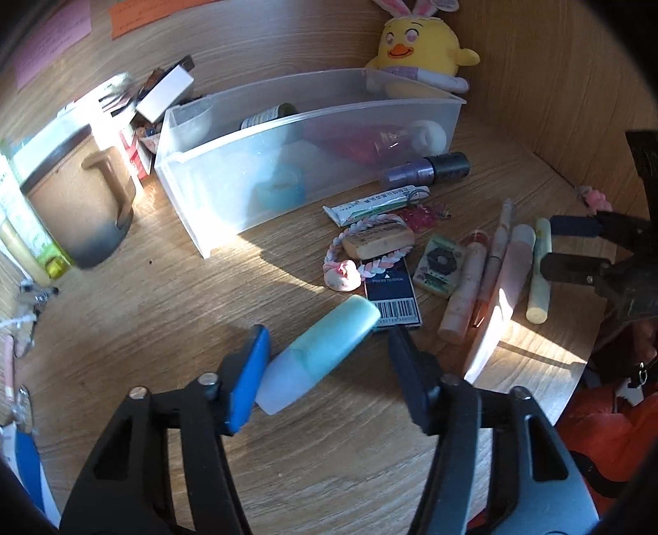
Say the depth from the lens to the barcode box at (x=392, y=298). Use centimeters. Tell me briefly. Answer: The camera is 13.2 centimeters from the barcode box at (x=392, y=298).
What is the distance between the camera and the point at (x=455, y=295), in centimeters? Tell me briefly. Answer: 12.5 centimeters from the camera.
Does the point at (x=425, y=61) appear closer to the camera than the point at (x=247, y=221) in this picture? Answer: no
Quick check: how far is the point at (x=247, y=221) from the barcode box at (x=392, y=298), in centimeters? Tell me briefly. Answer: 11.0 centimeters or so.
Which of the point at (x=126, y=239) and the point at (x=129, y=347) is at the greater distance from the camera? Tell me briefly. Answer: The point at (x=126, y=239) is the farther one.
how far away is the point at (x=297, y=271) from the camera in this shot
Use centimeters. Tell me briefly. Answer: 15.4 centimeters from the camera.
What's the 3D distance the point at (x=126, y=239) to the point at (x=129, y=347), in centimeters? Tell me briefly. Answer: Just about 11.7 centimeters.
